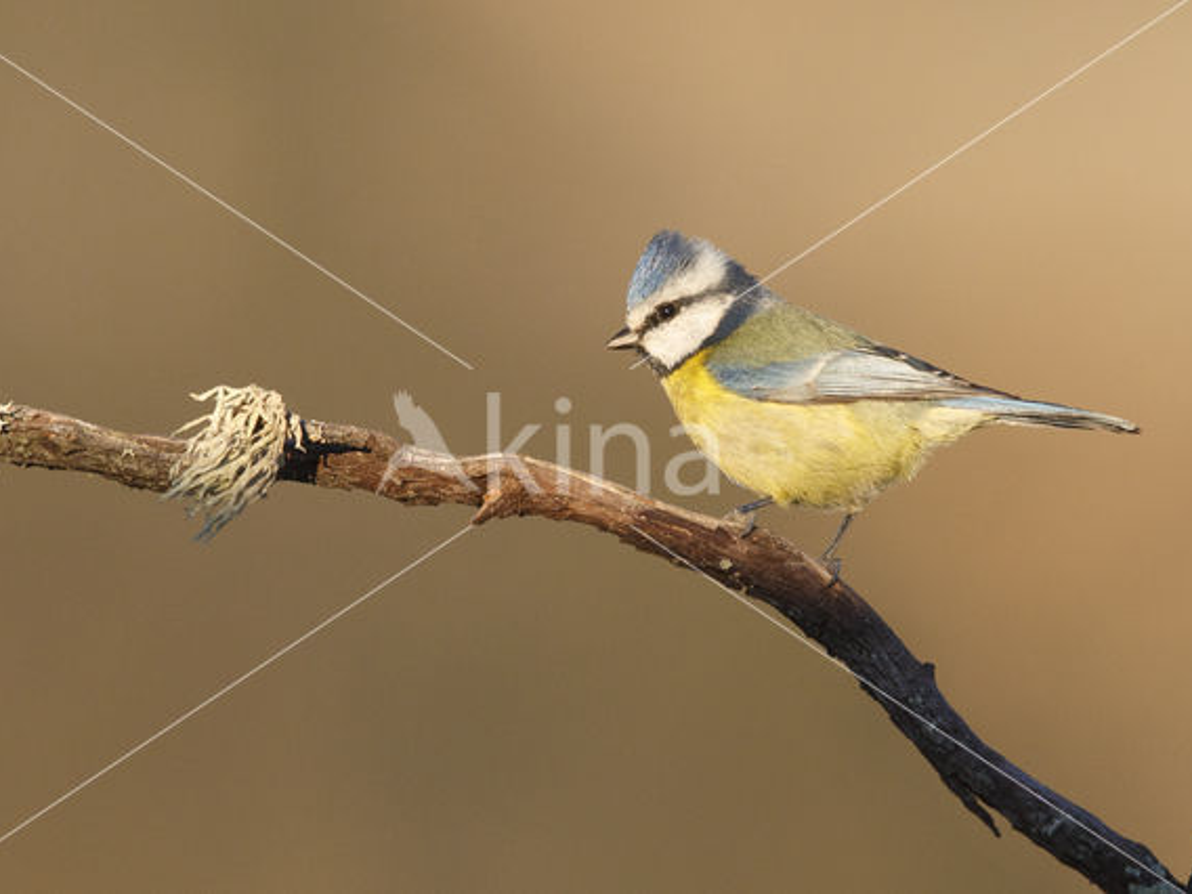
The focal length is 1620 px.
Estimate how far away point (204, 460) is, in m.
0.277
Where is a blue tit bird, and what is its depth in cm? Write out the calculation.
Pixel: (798, 387)
Edge pixels: (630, 320), (1138, 429)
Apparent size = √((1138 - 630)² + (429 - 320)²) = 520 px
Actual size ≈ 11.8 cm
Depth = focal length × actual size / apparent size = 1620 × 11.8 / 520 = 36.8 cm
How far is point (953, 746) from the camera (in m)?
0.306
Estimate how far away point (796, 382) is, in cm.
37.2
